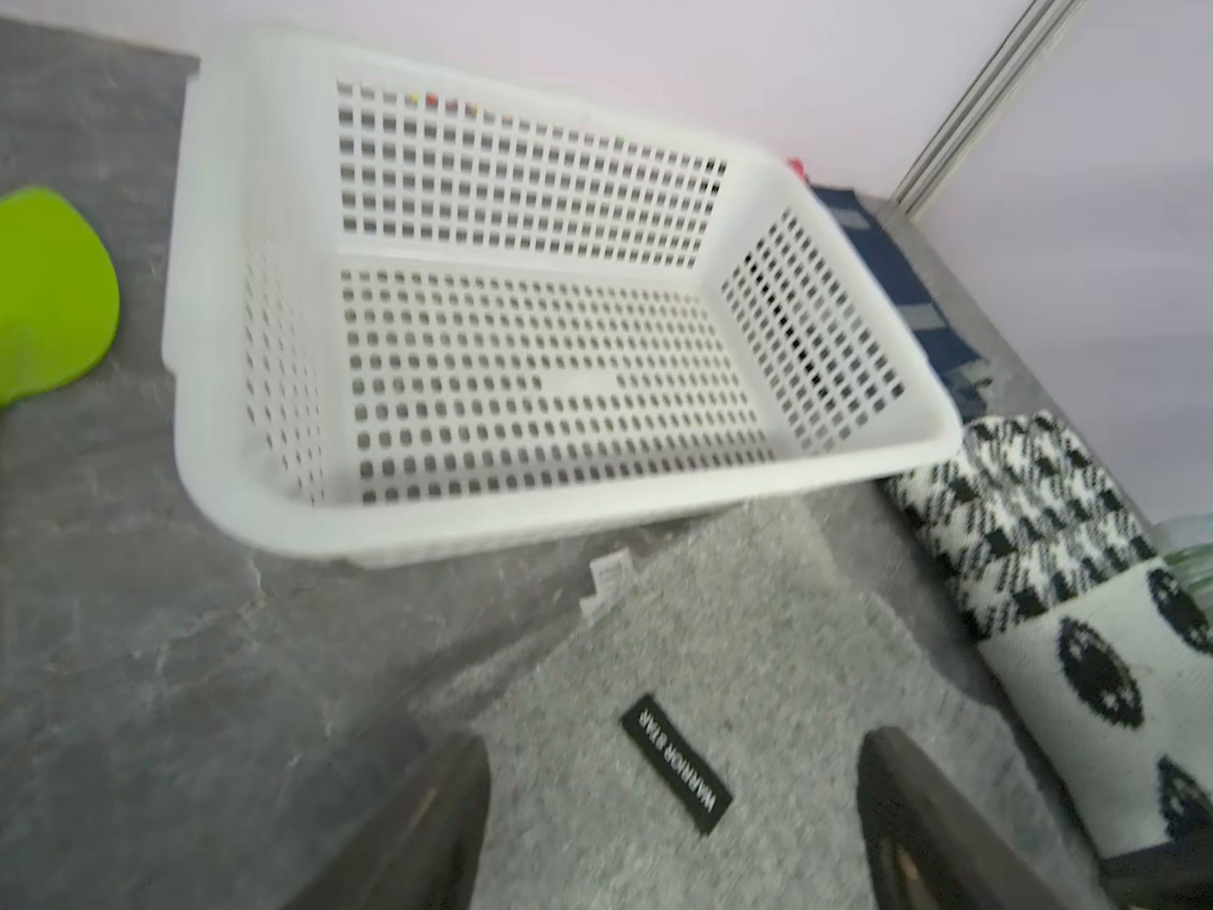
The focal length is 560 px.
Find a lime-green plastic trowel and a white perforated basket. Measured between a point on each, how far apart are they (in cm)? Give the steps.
Lime-green plastic trowel: pixel (6, 278), depth ≈ 24.8 cm
White perforated basket: pixel (527, 313), depth ≈ 36.4 cm
Offset across the image ≈ 20.4 cm
Depth offset = 36.4 - 24.8 = 11.6 cm
Total distance = √(offset across the image² + depth offset²) = √(20.4² + 11.6²) = 23.5 cm
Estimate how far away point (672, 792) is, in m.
0.249
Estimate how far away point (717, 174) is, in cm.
40.3
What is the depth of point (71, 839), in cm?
17.4
